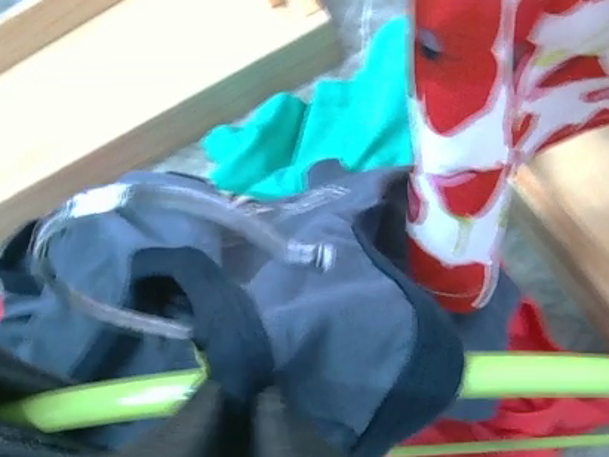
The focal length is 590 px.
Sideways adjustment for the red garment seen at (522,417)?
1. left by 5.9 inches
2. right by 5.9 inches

2

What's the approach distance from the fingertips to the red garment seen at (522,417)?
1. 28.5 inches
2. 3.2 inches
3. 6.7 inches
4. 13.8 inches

2

